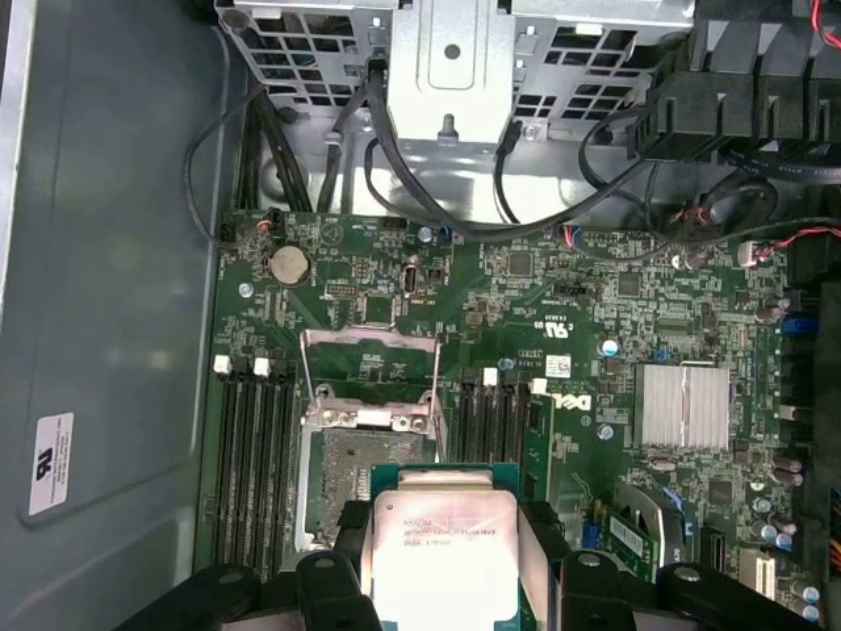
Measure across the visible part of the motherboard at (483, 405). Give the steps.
Real span ≈ 30.2 cm
Opposite edges: (208, 391), (784, 421)
Apparent span = √((784 - 208)² + (421 - 391)²) = 577 px
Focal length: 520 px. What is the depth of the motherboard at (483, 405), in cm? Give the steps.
Depth = focal length × real span / apparent span = 520 × 30.2 / 577 = 27.2 cm
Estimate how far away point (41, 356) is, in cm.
15.7
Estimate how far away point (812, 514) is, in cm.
25.6
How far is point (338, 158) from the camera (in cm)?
29.8
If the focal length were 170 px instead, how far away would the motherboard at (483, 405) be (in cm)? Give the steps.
Depth = focal length × real span / apparent span = 170 × 30.2 / 577 = 8.9 cm
